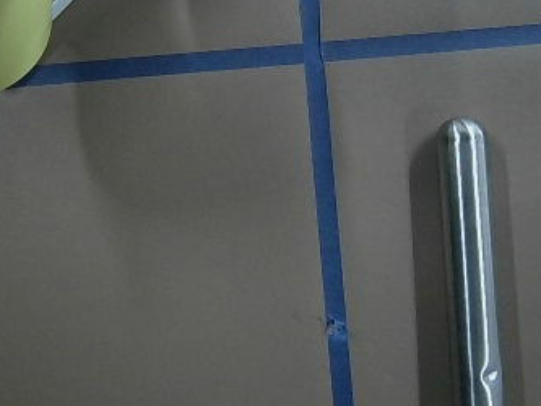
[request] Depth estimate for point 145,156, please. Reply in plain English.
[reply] About 36.6 centimetres.
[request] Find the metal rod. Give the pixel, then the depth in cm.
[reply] 471,307, 35.5 centimetres
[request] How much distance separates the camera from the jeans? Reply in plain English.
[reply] I can't find the jeans in this picture.
